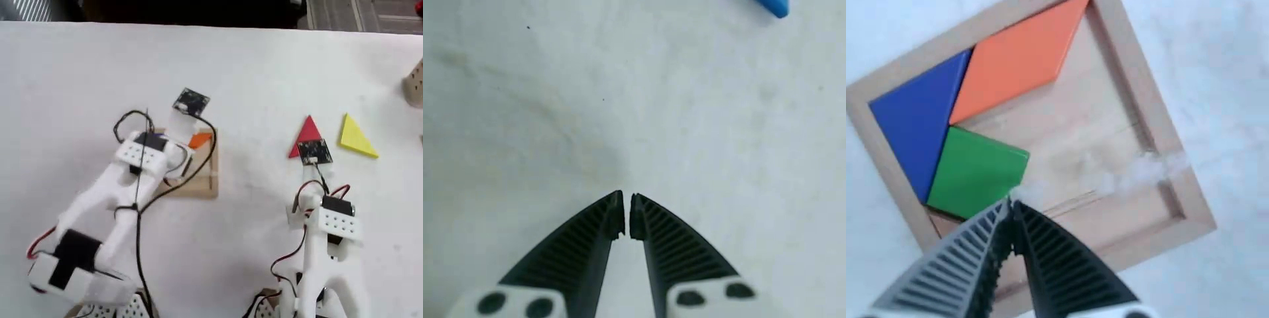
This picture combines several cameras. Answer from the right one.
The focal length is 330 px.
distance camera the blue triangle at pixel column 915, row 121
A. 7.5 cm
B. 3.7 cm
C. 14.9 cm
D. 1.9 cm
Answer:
C.
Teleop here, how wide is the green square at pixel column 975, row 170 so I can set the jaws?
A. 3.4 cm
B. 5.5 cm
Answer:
A.
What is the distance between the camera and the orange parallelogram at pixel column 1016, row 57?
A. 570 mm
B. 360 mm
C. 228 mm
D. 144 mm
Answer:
D.
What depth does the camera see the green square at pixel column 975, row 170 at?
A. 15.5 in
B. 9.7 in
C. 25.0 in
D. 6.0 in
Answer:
D.
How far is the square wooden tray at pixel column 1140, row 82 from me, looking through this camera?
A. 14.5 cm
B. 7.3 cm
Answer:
A.
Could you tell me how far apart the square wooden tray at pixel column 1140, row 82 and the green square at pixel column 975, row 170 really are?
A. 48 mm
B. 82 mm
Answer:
B.
